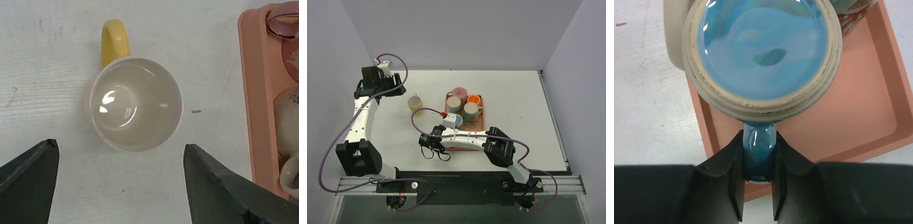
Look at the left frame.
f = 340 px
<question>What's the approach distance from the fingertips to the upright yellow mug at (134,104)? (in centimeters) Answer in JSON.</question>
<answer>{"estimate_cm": 16.6}</answer>
